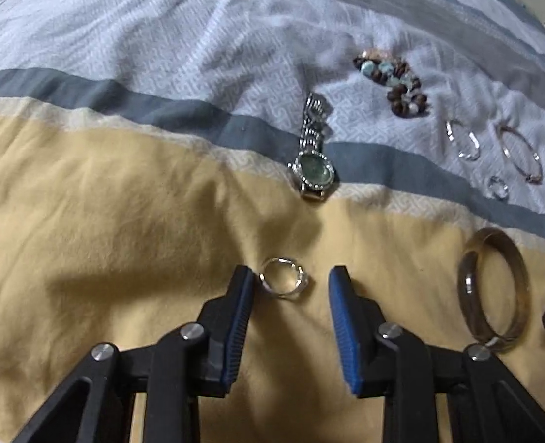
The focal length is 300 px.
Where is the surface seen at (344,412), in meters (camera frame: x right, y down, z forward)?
(0.028, 0.080, 0.104)

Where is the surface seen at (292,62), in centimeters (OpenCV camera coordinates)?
(1.2, -10.0, 17.3)

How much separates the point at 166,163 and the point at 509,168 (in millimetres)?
257

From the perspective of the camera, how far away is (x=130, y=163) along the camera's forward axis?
0.116 meters

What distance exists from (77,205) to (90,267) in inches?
1.04

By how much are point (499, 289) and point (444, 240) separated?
0.175ft

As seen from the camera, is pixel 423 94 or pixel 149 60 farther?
pixel 423 94

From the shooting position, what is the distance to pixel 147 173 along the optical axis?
115 millimetres

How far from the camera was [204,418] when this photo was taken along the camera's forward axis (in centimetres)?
9.4

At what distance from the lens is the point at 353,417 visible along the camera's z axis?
10.3 cm

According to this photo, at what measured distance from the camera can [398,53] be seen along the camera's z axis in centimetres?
21.2

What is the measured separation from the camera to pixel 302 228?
0.139 meters

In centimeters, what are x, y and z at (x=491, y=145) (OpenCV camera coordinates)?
(18.4, -6.0, 20.0)

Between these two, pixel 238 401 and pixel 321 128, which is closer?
pixel 238 401

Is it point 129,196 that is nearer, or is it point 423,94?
point 129,196

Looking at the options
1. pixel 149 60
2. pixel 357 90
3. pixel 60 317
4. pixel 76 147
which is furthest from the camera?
pixel 357 90

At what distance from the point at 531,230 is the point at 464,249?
97mm

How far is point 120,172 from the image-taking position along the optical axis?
0.371 ft

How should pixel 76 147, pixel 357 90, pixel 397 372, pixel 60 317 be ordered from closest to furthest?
pixel 397 372 → pixel 60 317 → pixel 76 147 → pixel 357 90

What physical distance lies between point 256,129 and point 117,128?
2.80 inches

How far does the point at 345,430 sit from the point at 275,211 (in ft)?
0.331

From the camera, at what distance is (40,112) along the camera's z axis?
4.84 inches

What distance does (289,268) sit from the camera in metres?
0.127
